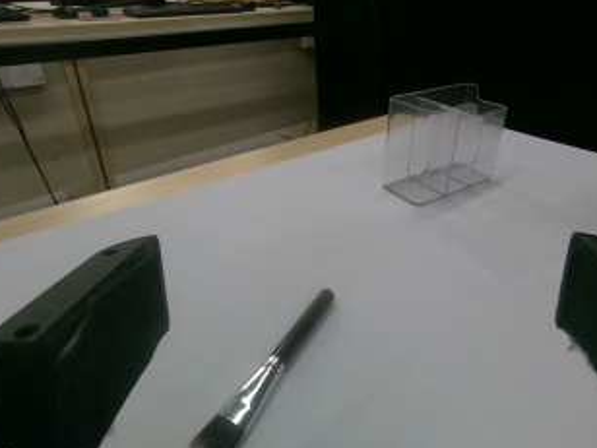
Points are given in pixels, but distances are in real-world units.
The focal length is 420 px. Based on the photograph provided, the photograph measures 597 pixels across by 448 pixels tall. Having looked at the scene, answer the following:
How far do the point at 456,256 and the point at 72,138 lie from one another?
1.383m

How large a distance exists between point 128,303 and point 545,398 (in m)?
0.251

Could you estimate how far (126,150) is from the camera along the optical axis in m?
1.524

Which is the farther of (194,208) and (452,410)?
(194,208)

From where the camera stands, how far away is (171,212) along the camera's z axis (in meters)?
0.427

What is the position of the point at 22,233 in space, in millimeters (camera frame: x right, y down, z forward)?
(-281, 10, 438)

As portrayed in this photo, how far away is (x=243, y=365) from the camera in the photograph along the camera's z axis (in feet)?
0.859

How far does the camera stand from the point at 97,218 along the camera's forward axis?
0.417m

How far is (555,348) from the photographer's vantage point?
26.6 centimetres

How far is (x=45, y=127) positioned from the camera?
1.326 metres

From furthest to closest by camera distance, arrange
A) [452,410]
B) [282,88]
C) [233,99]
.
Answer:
[282,88] > [233,99] > [452,410]

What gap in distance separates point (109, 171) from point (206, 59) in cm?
54.4

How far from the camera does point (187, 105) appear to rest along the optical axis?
63.11 inches

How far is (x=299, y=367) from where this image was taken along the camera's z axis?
0.260 m

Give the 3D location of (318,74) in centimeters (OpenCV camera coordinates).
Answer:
(7.1, -51.4, 143.8)

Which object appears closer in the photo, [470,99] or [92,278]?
[92,278]

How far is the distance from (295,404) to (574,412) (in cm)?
15.7

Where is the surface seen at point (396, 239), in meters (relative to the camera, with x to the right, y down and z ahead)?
(0.090, 0.014, 0.379)

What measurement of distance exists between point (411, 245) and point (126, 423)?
25.6 cm

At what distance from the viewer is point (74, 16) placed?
1.430 m

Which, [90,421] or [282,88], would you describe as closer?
[90,421]

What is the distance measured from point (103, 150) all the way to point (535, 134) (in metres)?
1.345

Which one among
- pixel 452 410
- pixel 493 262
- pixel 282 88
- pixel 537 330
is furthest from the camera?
pixel 282 88
